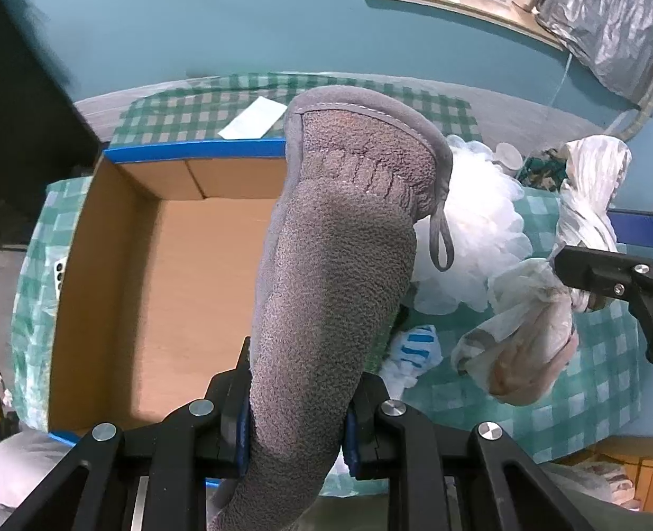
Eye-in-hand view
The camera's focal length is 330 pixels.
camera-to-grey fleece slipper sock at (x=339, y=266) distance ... 8 centimetres
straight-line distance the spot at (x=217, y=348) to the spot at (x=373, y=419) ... 29 centimetres
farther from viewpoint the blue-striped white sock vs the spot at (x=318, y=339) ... the blue-striped white sock
